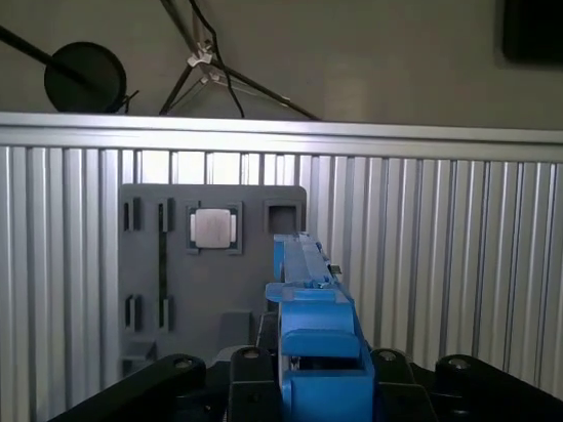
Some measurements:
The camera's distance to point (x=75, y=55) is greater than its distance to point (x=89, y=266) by 75 centimeters.
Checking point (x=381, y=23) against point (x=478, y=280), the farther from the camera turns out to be point (x=381, y=23).
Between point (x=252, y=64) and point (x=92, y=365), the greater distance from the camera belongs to point (x=252, y=64).
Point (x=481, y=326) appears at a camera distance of 48 centimeters.
